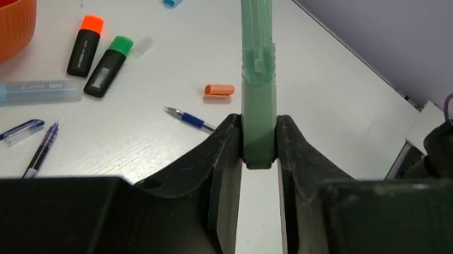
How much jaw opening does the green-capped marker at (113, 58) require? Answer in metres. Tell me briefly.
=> The green-capped marker at (113, 58) measures 0.027 m across.
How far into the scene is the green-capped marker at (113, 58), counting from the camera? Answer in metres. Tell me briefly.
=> The green-capped marker at (113, 58) sits 0.439 m from the camera.
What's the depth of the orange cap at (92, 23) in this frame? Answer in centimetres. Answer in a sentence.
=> Relative to the camera, the orange cap at (92, 23) sits at a depth of 46.3 cm.
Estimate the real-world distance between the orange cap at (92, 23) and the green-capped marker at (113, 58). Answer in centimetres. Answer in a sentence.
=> A string stretched from the orange cap at (92, 23) to the green-capped marker at (113, 58) would measure 6.9 cm.
